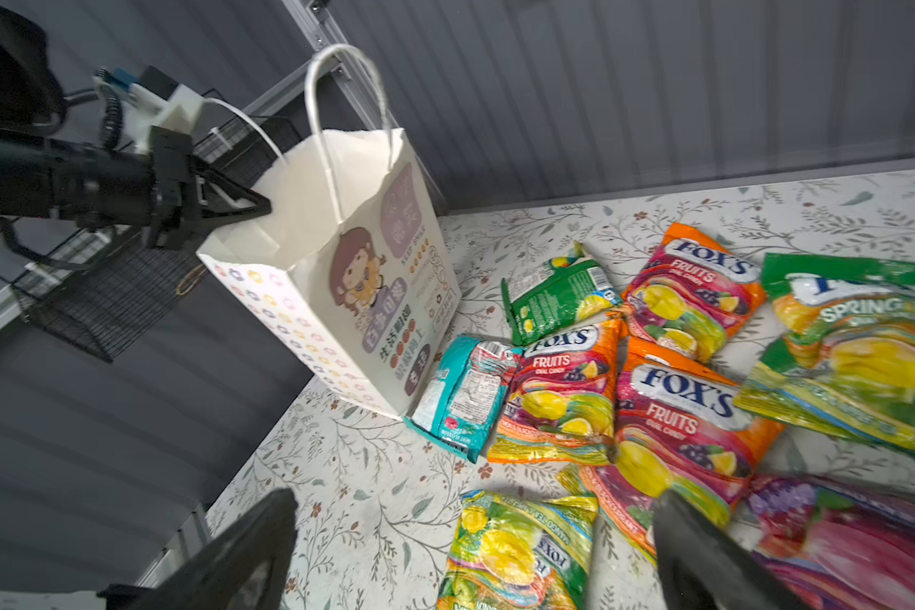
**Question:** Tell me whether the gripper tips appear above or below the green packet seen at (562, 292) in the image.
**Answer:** below

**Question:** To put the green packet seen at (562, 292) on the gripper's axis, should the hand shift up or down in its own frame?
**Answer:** down

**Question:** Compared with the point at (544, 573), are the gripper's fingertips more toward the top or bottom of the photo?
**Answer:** top

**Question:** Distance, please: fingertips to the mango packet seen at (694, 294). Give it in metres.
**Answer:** around 0.35 m

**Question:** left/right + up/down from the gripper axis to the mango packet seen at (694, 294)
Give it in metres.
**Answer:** 0.22 m right and 0.07 m down

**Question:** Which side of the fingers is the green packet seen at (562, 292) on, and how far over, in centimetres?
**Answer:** 12 cm right

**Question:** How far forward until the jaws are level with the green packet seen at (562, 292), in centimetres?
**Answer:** around 35 cm

